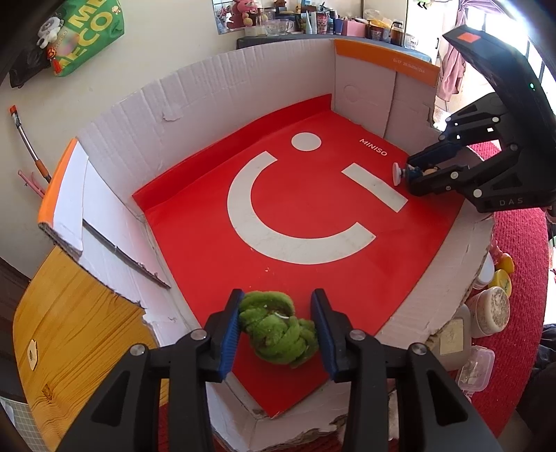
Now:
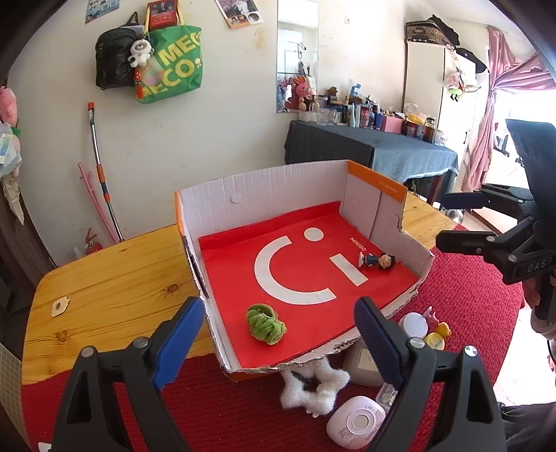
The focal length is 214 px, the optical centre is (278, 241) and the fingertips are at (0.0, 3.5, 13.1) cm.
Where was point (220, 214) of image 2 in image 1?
[153, 145]
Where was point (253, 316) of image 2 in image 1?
[256, 321]
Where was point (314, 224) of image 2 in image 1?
[302, 128]
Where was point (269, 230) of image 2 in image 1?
[238, 149]
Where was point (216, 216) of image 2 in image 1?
[147, 150]
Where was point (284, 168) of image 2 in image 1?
[242, 52]
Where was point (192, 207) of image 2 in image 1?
[103, 152]
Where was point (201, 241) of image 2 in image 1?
[137, 198]
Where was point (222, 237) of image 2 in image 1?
[168, 180]
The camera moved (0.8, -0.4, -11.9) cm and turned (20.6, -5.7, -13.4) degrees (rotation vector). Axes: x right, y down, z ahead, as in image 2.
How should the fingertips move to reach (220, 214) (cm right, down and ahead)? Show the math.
In image 1: (153, 145)
Lens distortion: too large to triangulate
Depth ≈ 29.3 cm
Right of the camera ≈ -8.2 cm
Down from the camera ≈ -3.9 cm
From the fingertips = (right, down, depth) − fingertips = (-8.2, -3.9, 29.3) − (0.0, 3.5, 13.1) = (-8.2, -7.4, 16.2) cm
Would closing now pinch that exact spot? no
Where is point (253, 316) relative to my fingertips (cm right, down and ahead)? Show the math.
In image 1: (256, 321)
Lens distortion: small
Without the rotation = (256, 321) rotated by (-20.6, 5.7, 13.4) degrees = (243, 418)
Disparity in y = 418 − 316 = 102 px
Pixels from centre = 418 − 241 = 177 px
Depth = (focal length × move down − pixels from centre × move ahead) / disparity = (214 × (-0.4) − 177 × (-11.9)) / 102 = (-85.6 − (-2106.3)) / 102 = 2020.7 / 102 = 19.8 cm
Right of the camera ≈ -2.5 cm
Down from the camera ≈ 7.3 cm
From the fingertips = (right, down, depth) − fingertips = (-2.5, 7.3, 19.8) − (0.0, 3.5, 13.1) = (-2.5, 3.8, 6.7) cm
Would closing now pinch that exact spot? no
